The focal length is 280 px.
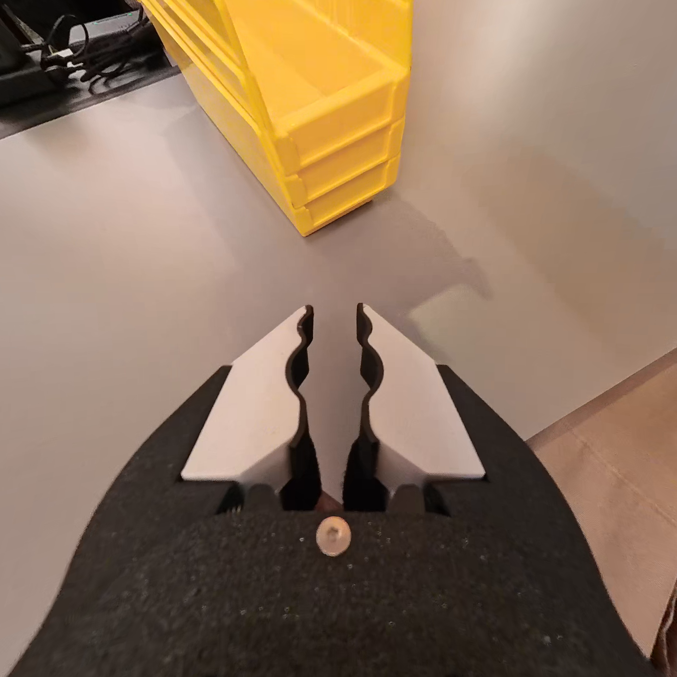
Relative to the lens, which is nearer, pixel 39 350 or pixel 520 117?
pixel 39 350

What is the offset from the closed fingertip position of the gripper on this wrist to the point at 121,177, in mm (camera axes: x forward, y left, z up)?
(161, 240, 164)

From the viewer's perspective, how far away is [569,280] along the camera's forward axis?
22.7 centimetres

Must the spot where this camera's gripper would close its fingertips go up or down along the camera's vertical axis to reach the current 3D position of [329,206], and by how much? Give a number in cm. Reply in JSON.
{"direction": "up", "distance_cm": 9.1}

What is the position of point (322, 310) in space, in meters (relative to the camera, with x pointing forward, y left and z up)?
(0.234, 0.014, 0.023)

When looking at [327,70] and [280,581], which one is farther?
[327,70]

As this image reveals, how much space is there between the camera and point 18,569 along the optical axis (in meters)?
0.179

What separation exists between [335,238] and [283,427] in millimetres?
220

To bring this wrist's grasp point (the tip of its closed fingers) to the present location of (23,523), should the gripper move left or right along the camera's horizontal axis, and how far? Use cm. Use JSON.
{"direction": "left", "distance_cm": 21.0}

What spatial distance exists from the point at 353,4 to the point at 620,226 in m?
0.265

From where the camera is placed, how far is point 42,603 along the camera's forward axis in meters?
0.171

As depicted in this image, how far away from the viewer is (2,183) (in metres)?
0.324

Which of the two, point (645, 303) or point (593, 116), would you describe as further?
point (593, 116)

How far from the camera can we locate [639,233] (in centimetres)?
23.8

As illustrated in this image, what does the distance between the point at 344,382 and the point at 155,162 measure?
331mm

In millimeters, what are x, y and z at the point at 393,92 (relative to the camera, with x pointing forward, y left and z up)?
(172, -33, 149)

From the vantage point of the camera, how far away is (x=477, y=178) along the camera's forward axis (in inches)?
10.82

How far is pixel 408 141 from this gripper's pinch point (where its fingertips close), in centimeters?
25.6

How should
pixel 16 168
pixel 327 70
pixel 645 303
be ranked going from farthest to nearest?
pixel 16 168, pixel 327 70, pixel 645 303

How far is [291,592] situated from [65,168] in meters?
0.479

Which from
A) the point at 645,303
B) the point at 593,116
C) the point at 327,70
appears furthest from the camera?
the point at 593,116

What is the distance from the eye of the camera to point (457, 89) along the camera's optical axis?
1.075ft

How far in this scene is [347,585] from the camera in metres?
0.044

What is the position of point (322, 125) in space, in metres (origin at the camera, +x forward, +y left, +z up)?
(0.168, 0.010, 0.126)

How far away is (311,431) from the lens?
19.9 cm

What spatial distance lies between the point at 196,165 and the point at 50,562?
0.358 metres

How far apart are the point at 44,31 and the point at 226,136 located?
204.1 centimetres
